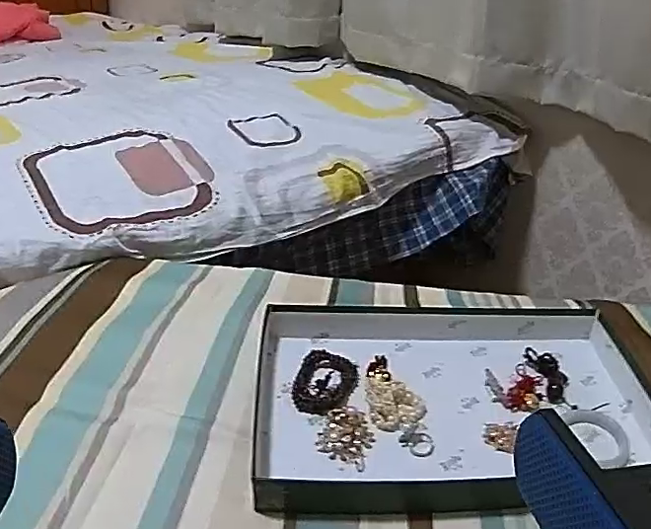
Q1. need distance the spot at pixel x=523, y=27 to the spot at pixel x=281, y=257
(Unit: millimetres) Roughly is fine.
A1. 619mm

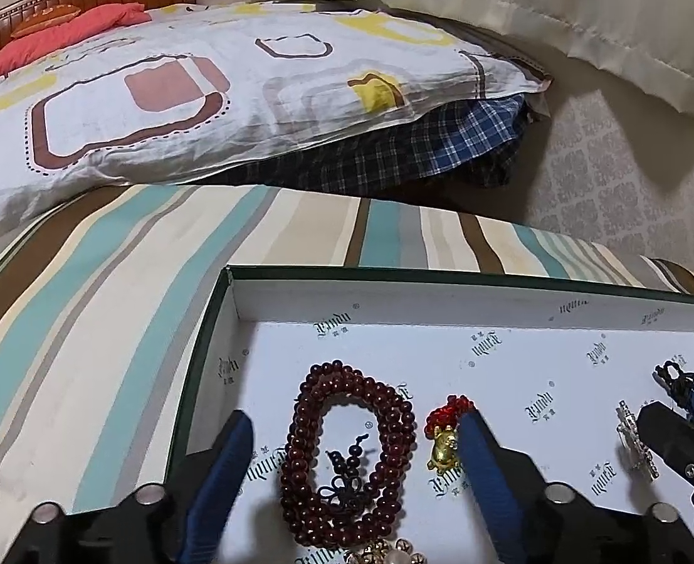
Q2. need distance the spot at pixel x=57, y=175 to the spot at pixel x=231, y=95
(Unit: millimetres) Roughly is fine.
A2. 230mm

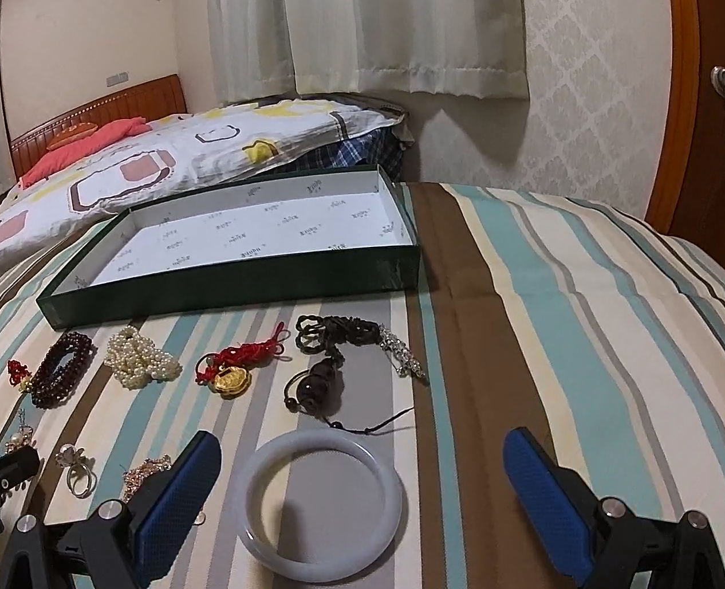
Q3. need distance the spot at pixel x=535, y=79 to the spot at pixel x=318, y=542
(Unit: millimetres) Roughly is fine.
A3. 911mm

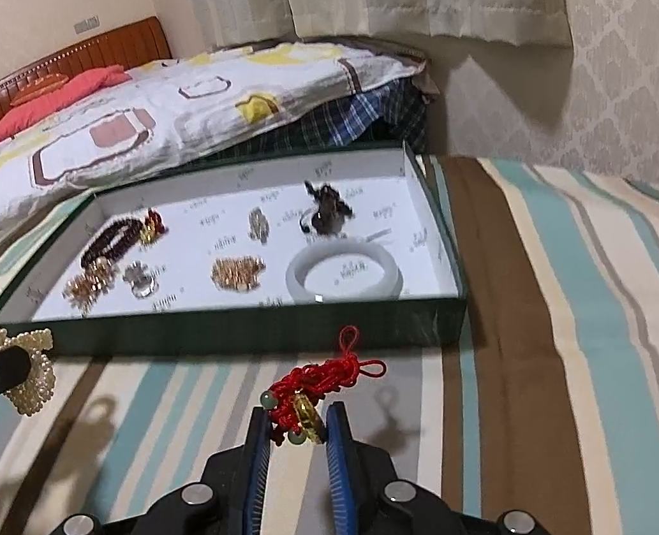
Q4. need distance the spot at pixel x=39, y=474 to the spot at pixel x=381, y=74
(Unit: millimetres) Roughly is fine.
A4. 925mm

